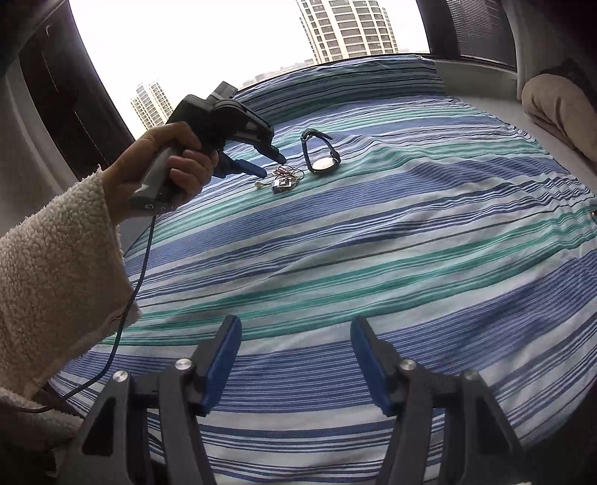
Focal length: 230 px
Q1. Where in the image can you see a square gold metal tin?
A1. Can't see any square gold metal tin.

